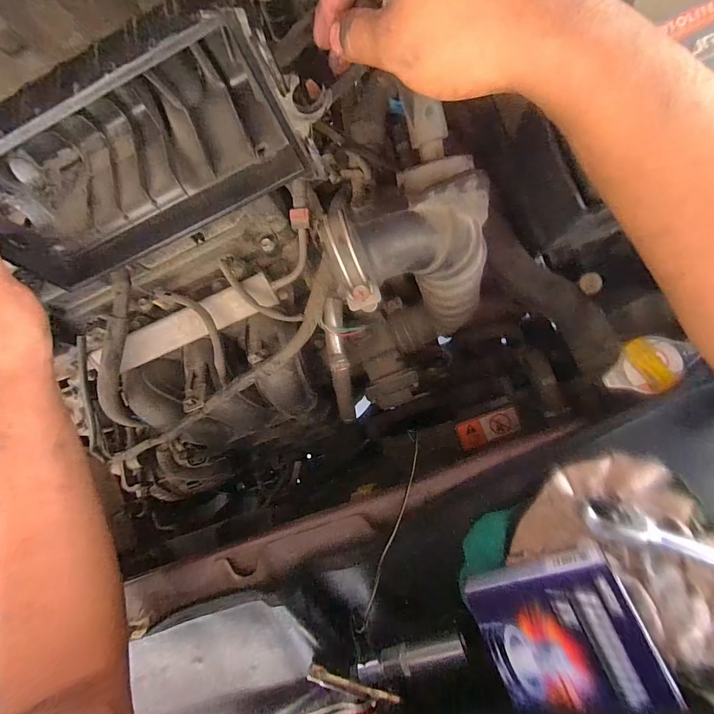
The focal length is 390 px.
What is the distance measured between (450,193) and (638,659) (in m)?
0.31

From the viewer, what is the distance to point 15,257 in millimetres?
314

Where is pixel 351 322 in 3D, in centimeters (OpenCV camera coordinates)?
(-0.7, -4.1, 45.0)

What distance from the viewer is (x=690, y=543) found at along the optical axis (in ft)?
0.81

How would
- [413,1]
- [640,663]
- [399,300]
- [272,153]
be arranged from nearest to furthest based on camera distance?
1. [413,1]
2. [640,663]
3. [272,153]
4. [399,300]

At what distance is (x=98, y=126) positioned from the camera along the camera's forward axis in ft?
1.16

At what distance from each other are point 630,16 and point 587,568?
291mm

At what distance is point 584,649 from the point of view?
0.815ft

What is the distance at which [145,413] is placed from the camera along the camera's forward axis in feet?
1.33

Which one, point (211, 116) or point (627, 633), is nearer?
point (627, 633)

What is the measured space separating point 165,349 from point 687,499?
1.492 feet

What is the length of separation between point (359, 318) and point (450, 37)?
11.52 inches

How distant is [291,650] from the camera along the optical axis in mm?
314

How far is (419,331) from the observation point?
45.0cm

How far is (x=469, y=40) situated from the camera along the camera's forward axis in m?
0.18

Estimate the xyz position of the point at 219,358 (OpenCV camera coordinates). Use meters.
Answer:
(-0.131, 0.001, 0.366)

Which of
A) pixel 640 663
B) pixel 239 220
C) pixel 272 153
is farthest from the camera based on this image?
pixel 239 220

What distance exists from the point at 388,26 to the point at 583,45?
0.289ft

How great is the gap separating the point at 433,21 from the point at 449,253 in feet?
0.41

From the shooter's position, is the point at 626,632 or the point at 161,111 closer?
the point at 626,632

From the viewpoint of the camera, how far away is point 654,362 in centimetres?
27.1

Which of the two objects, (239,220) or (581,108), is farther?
(239,220)

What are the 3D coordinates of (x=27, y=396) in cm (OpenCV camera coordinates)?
(-24.1, 2.9, 28.2)
